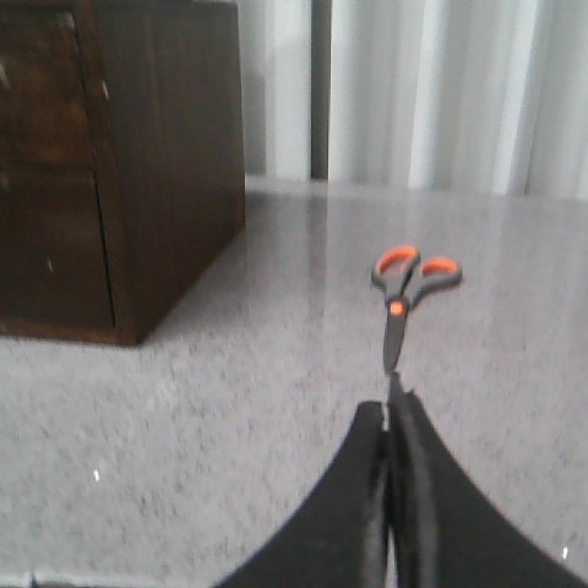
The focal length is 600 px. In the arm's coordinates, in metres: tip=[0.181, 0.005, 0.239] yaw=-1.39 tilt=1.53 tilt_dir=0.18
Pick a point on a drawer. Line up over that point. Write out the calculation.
Drawer: pixel (48, 251)
Going straight down, the gripper lands: below the picture
Offset right in the picture ≈ -0.208 m
Offset up in the picture ≈ 0.254 m
Picture right, in the arm's axes = (cos(yaw), sin(yaw)) = (cos(-1.39), sin(-1.39)) = (0.180, -0.984)
Picture up, in the arm's axes = (-sin(yaw), cos(yaw)) = (0.984, 0.180)
Move = offset right · picture right + offset up · picture up = -0.208 · (0.180, -0.984) + 0.254 · (0.984, 0.180) = (0.212, 0.250) m
Goal = tip + move = (0.181, 0.005) + (0.212, 0.250) = (0.393, 0.255) m
Length of the move = √(0.212² + 0.250²) = 0.328 m
Already lined up (within 0.02 m)? 0.328 ≥ 0.02, so no
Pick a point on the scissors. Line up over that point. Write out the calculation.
Scissors: pixel (399, 275)
Going straight down, the gripper lands: below the picture
Offset right in the picture ≈ 0.013 m
Offset up in the picture ≈ 0.385 m
Picture right, in the arm's axes = (cos(yaw), sin(yaw)) = (cos(-1.39), sin(-1.39)) = (0.180, -0.984)
Picture up, in the arm's axes = (-sin(yaw), cos(yaw)) = (0.984, 0.180)
Move = offset right · picture right + offset up · picture up = 0.013 · (0.180, -0.984) + 0.385 · (0.984, 0.180) = (0.381, 0.057) m
Goal = tip + move = (0.181, 0.005) + (0.381, 0.057) = (0.562, 0.062) m
Length of the move = √(0.381² + 0.057²) = 0.385 m
Already lined up (within 0.02 m)? 0.385 ≥ 0.02, so no
